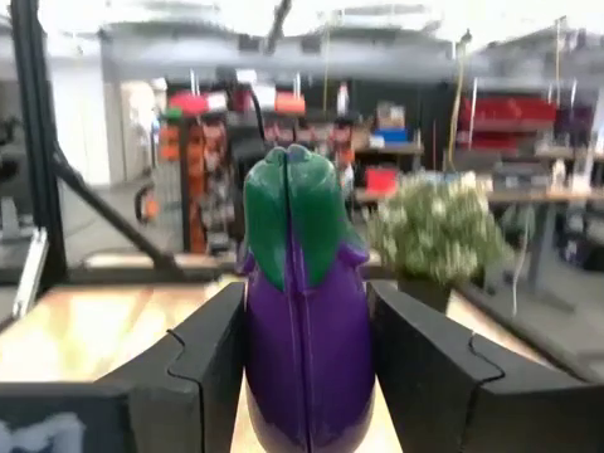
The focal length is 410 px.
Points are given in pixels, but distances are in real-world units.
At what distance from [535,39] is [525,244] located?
2.082 metres

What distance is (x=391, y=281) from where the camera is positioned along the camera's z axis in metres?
0.776

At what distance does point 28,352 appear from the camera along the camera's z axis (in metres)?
0.486

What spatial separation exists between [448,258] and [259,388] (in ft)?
1.567

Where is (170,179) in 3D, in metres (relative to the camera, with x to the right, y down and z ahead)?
(-0.846, -0.302, 2.550)

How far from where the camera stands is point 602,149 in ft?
10.944

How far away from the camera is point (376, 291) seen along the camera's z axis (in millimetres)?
99

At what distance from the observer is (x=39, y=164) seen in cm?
63.9

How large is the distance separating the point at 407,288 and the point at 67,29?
460.9cm

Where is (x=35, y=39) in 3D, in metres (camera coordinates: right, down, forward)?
(-0.419, -0.295, 0.603)

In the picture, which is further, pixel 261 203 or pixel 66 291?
pixel 66 291

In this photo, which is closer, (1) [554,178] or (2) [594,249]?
(1) [554,178]

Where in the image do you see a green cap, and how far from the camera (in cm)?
(317,217), 8.6 cm

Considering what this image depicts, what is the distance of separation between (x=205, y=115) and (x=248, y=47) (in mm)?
2211

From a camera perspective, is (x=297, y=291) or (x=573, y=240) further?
(x=573, y=240)

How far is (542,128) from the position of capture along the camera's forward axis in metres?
3.919

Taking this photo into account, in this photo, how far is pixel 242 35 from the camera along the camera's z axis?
161.07 inches

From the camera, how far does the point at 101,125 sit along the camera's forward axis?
14.183ft
